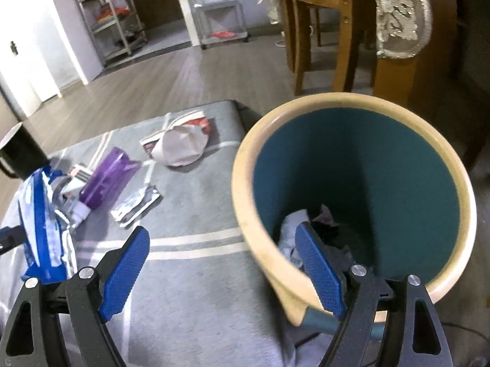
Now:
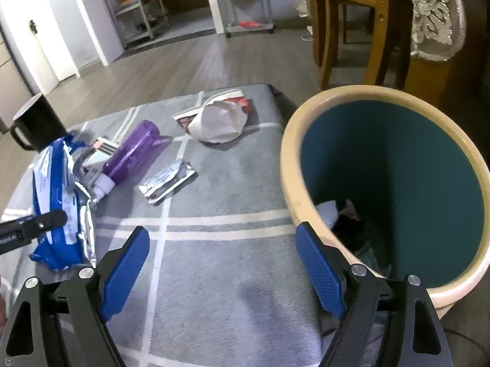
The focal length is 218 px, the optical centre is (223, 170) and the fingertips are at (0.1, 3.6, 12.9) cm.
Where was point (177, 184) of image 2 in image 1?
[144, 208]
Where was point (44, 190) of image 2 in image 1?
[29, 217]
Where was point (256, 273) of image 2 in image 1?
[215, 288]
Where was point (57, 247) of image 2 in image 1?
[44, 268]
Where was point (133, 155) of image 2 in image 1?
[105, 181]
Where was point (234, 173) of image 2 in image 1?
[194, 195]
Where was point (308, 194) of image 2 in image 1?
[256, 213]
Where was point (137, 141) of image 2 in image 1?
[108, 167]
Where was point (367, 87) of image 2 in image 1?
[328, 95]
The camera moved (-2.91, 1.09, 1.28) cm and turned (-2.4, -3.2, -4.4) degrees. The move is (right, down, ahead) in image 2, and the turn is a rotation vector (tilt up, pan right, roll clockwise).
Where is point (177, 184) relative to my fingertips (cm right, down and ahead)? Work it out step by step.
Same point in image 1: (144, 208)
Lens distortion: too large to triangulate
Estimated depth ≈ 21.6 cm
Right of the camera = (x − centre x) × depth / focal length = (177 − 223) × 21.6 / 218 = -4.6 cm
Down from the camera = (y − centre y) × depth / focal length = (184 − 170) × 21.6 / 218 = 1.4 cm
Offset = (right, down, depth) − fingertips = (-4.6, 1.4, 21.6) − (0.1, 3.6, 12.9) = (-4.7, -2.2, 8.7) cm
Would the fingertips close on that exact spot? no
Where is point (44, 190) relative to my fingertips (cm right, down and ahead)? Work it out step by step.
Same point in image 1: (29, 217)
Lens distortion: too large to triangulate
Estimated depth ≈ 18.1 cm
Right of the camera ≈ -20.1 cm
Down from the camera ≈ 2.2 cm
Offset = (right, down, depth) − fingertips = (-20.1, 2.2, 18.1) − (0.1, 3.6, 12.9) = (-20.2, -1.4, 5.2) cm
Would the fingertips close on that exact spot? no
